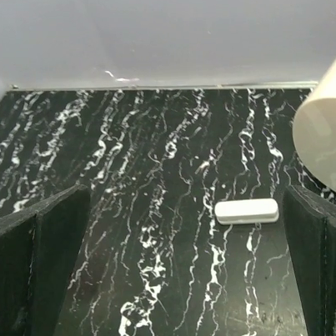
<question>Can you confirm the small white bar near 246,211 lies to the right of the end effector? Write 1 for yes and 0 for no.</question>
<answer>1</answer>
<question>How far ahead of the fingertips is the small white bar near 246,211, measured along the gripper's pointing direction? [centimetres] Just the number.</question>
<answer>18.8</answer>
